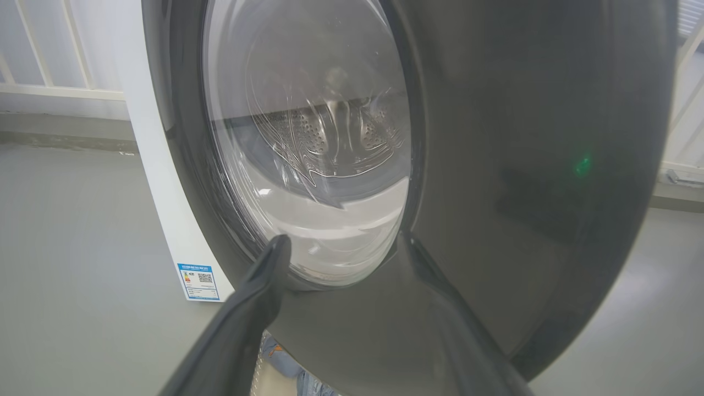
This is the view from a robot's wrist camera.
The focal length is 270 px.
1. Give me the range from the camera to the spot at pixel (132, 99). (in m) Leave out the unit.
0.352
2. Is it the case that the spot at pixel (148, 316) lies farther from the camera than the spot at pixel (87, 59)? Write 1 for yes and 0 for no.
0
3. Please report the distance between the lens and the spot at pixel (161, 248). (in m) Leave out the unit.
0.697
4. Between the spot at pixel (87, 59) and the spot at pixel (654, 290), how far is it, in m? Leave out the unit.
2.166
